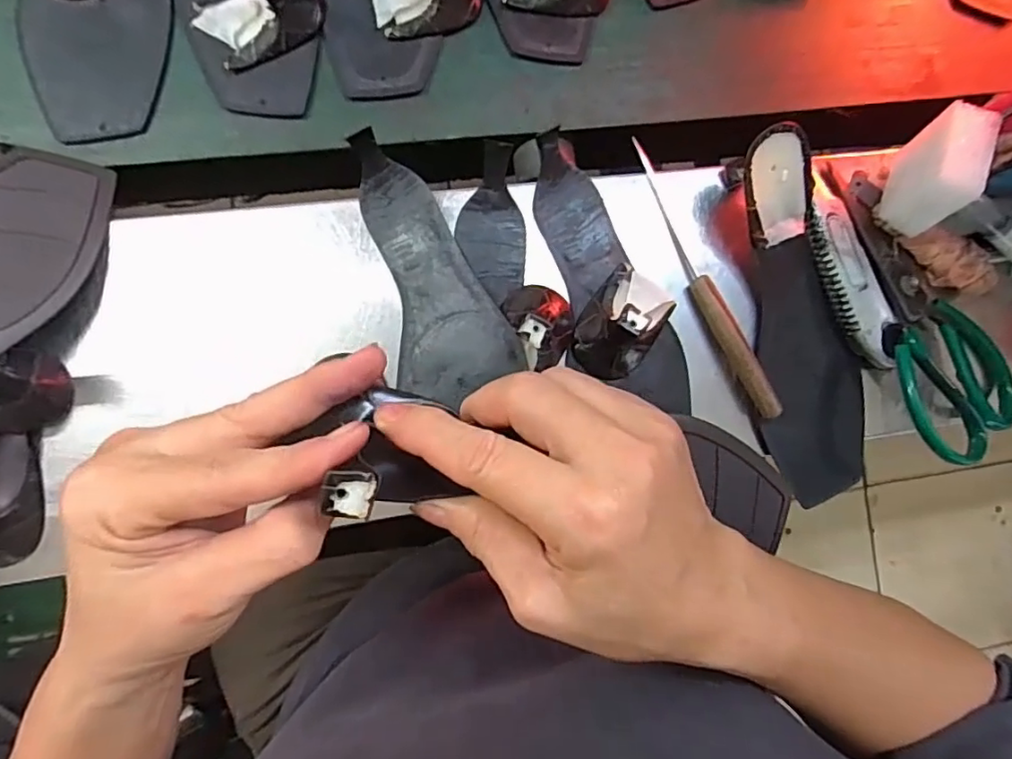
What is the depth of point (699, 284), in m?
0.38
